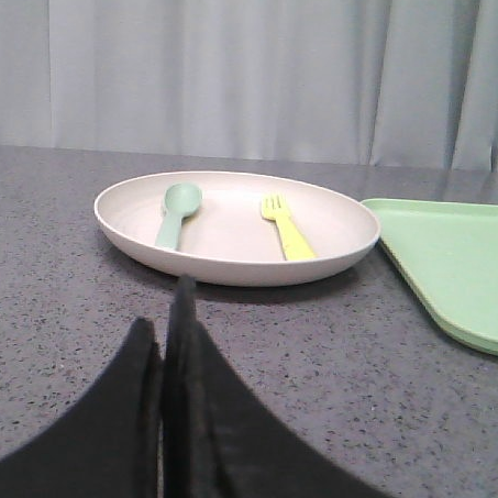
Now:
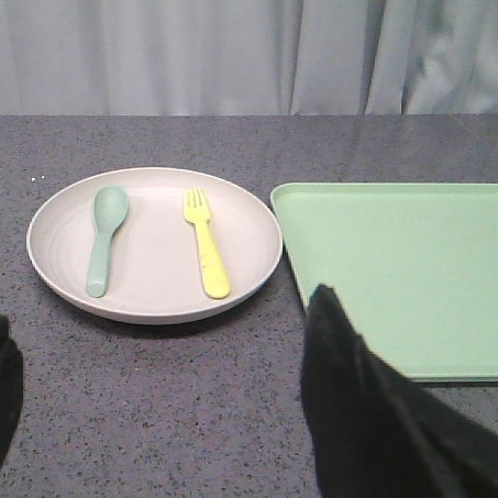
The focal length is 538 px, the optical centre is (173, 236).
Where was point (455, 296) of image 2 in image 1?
out of view
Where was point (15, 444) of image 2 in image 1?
[61, 372]
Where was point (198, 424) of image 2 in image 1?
[288, 377]
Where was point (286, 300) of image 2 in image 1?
[387, 286]
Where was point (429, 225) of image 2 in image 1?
out of view
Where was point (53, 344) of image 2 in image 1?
[113, 297]
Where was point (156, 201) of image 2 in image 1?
[231, 203]
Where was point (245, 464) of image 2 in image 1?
[355, 419]
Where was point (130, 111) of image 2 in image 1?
[202, 152]
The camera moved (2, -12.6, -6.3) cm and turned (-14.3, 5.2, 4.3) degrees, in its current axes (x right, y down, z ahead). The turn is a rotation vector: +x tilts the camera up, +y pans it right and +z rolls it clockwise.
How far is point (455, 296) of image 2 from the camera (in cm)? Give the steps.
In image 1: out of view, so can't triangulate
Depth ≈ 46.1 cm
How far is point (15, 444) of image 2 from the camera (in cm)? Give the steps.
In image 1: (61, 372)
Lens distortion: small
Corrected for the turn = (61, 372) rotated by (14.3, -5.2, -4.3) degrees = (19, 246)
Disparity in y = 246 - 444 = -198 px
Pixels from centre = 246 - 236 = 10 px
Depth = (focal length * move down - pixels from centre * move ahead) / disparity = (538 * (-12.6) - 10 * (-6.3)) / (-198) = (-6778.8 - (-63)) / (-198) = -6715.8 / (-198) = 33.9 cm
